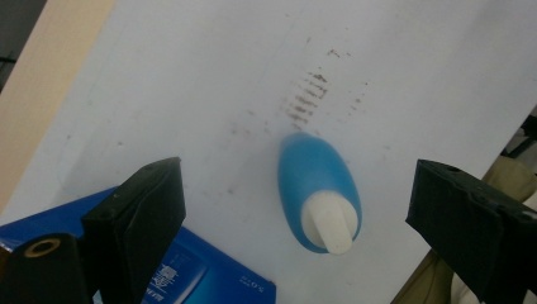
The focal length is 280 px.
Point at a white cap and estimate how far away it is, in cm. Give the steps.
Pixel: (328, 212)
Opposite edges: (301, 212), (355, 229)
Apparent span = √((355 − 301)² + (229 − 212)²) = 57 px
Real span ≈ 3.3 cm
Depth = focal length × real span / apparent span = 280 × 3.3 / 57 = 16.2 cm
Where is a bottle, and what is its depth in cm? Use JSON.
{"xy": [319, 198], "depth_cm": 16.5}
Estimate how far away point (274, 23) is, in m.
0.333
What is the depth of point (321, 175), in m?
0.183
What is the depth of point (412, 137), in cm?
34.0
